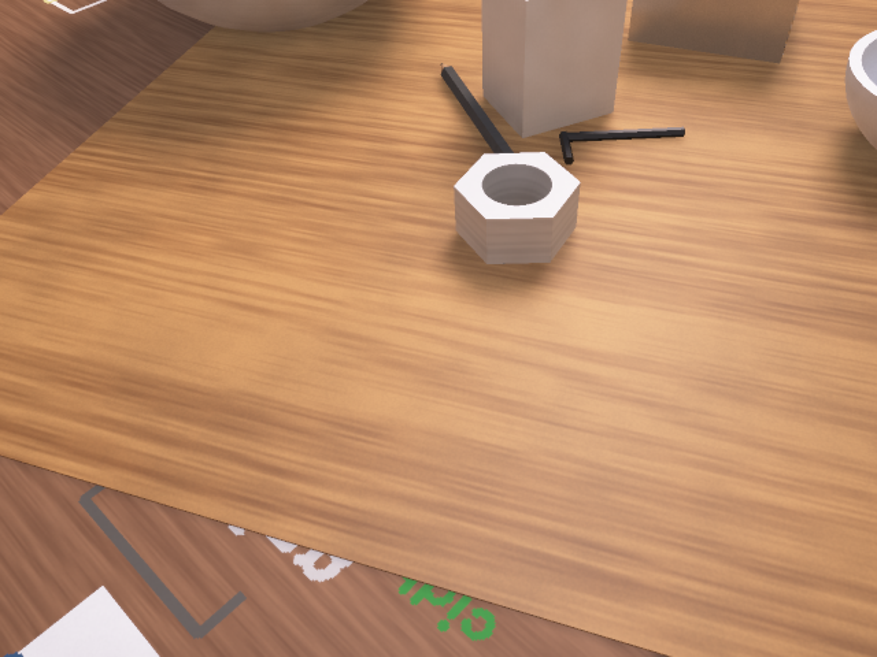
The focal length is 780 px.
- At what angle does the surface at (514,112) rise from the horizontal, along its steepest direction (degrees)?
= 90
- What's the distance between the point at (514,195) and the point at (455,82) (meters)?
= 0.087
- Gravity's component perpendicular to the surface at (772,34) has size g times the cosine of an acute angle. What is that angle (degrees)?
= 90
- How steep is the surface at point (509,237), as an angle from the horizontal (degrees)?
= 90
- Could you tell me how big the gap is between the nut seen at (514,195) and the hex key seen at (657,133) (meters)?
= 0.023
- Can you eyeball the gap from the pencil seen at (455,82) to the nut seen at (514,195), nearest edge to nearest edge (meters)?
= 0.005
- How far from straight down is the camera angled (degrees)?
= 44
